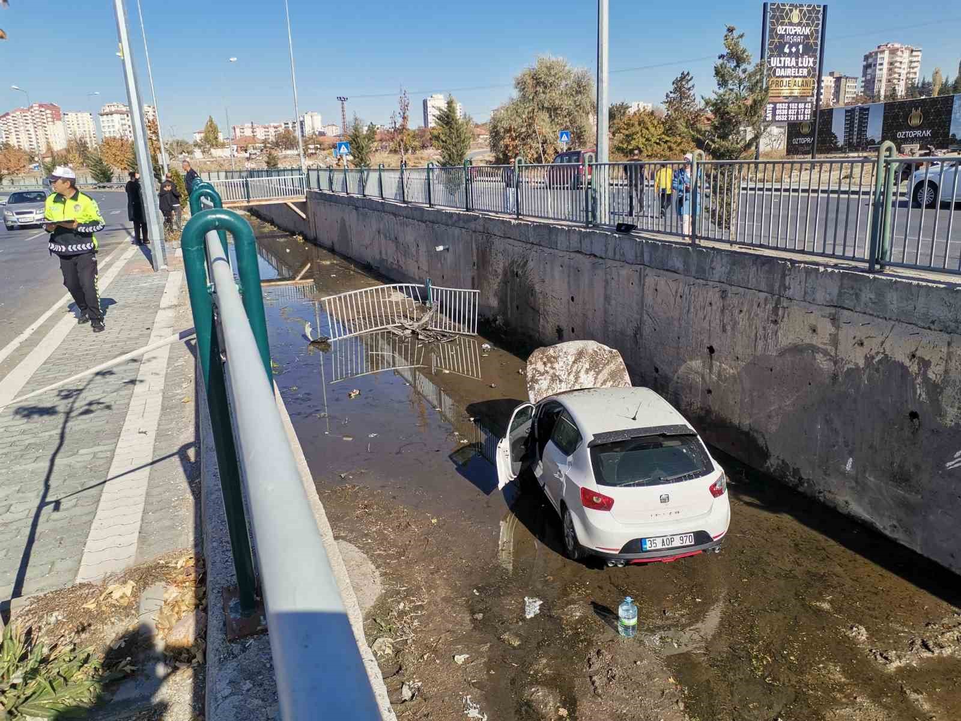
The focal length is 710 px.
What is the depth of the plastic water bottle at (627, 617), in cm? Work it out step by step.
Endpoints: (627, 596), (627, 638)
Physical span ≈ 32.8 cm
Span in the image = 638 - 596 = 42 px
Distance from the camera = focal length · physical span / span in the image = 710 · 32.8 / 42 = 554.5 cm
